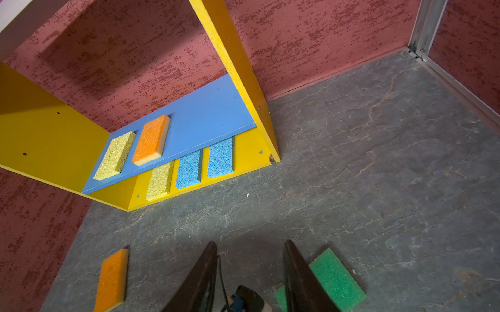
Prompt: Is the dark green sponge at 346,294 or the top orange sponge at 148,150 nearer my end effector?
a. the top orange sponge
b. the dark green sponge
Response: b. the dark green sponge

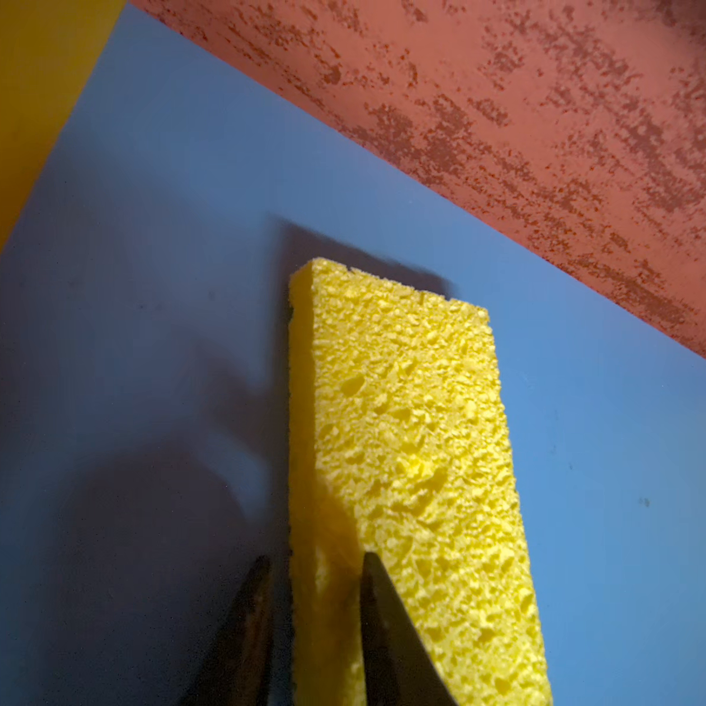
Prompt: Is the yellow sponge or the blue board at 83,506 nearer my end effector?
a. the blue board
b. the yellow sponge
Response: b. the yellow sponge

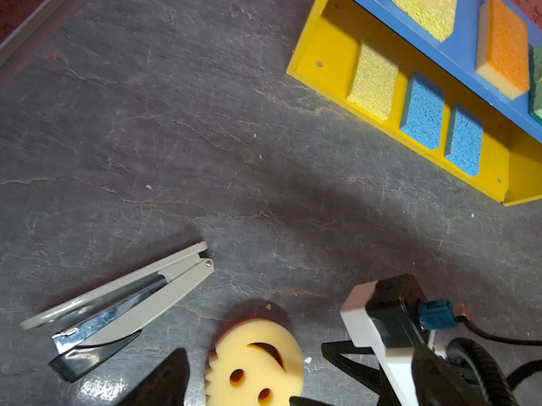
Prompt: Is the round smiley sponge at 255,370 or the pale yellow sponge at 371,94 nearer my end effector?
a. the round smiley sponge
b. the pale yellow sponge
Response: a. the round smiley sponge

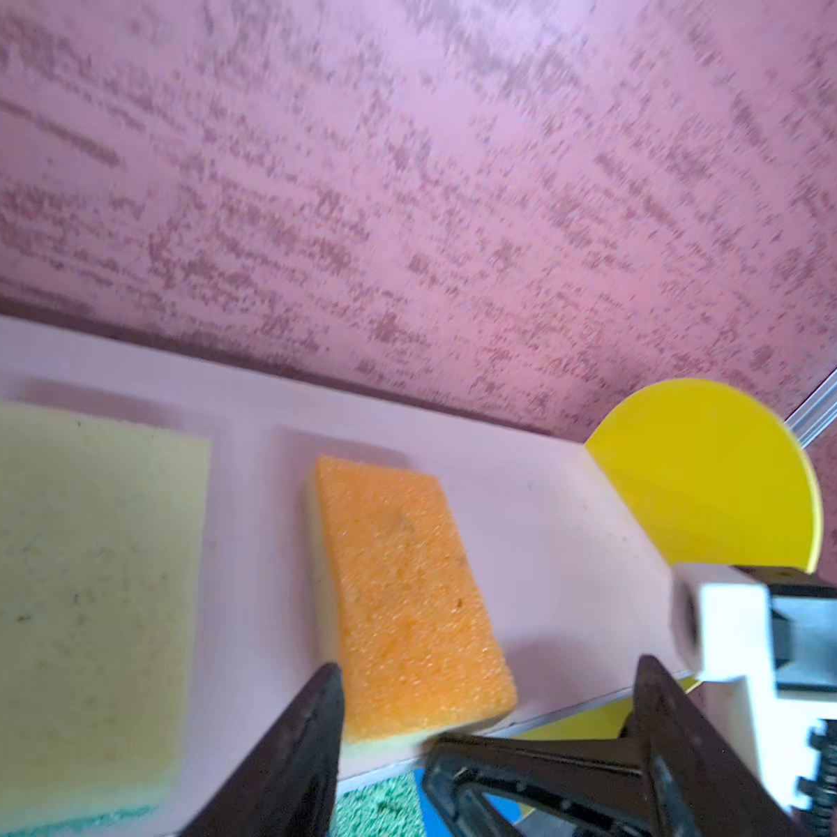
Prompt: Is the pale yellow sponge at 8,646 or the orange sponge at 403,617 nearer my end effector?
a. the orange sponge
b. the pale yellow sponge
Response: a. the orange sponge

